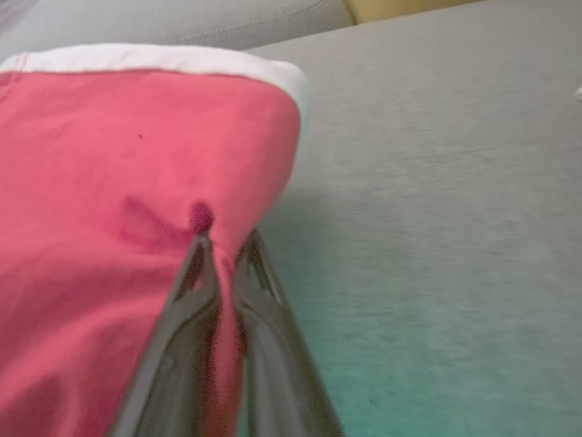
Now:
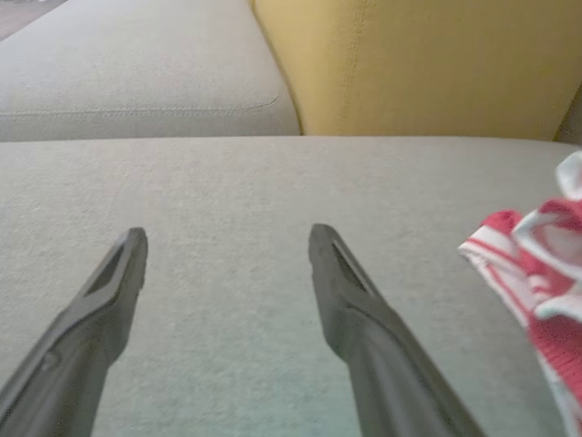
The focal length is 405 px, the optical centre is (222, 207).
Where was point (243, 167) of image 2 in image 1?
[304, 62]
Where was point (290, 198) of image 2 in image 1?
[364, 80]
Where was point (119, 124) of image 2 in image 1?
hidden
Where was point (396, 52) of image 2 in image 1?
out of view
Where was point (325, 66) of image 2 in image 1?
out of view
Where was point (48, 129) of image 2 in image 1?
hidden
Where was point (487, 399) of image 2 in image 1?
out of view
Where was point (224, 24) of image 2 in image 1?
out of view
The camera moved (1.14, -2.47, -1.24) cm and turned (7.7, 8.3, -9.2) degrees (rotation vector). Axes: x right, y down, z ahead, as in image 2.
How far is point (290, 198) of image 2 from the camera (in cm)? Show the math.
Match in image 1: (364, 80)
Lens distortion: small
Without the rotation = (364, 80) rotated by (-7.7, -8.3, 9.2) degrees = (311, 159)
Disparity in y = 159 - 198 = -39 px
Pixels from centre = 159 - 207 = -48 px
Depth = (focal length * move down - pixels from centre * move ahead) / disparity = (405 * (-2.47) - (-48) * (-1.24)) / (-39) = (-1000.35 - 59.52) / (-39) = -1059.87 / (-39) = 27.2 cm
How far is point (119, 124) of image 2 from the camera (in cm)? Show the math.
Match in image 1: hidden, so can't triangulate
Estimated depth: about 52.8 cm
